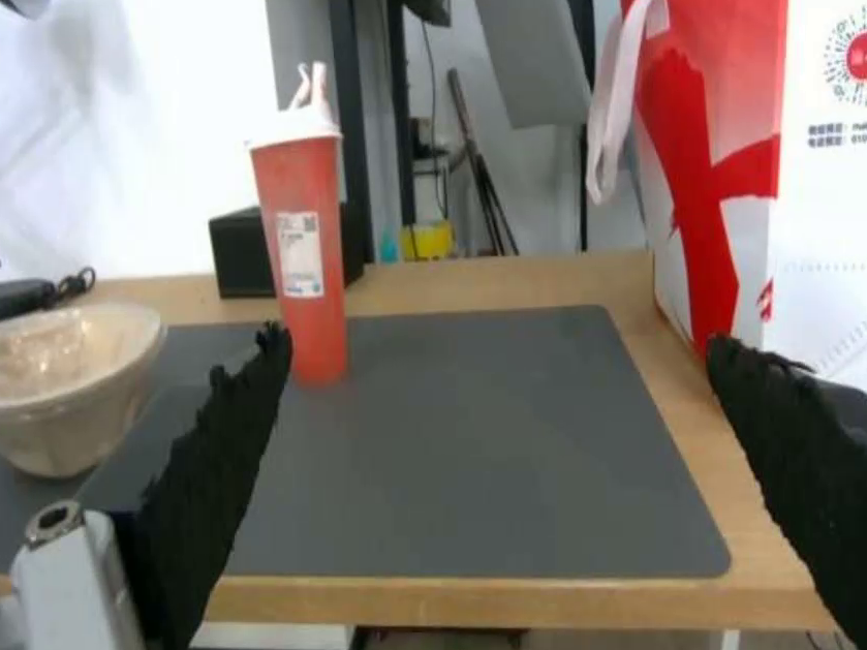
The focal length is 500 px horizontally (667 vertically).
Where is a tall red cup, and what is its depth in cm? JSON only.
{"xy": [301, 249], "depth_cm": 45.7}
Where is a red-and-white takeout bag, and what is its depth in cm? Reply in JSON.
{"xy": [787, 150], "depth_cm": 33.3}
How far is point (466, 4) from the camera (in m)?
2.909
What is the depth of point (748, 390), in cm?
11.0
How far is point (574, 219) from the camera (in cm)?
317.9
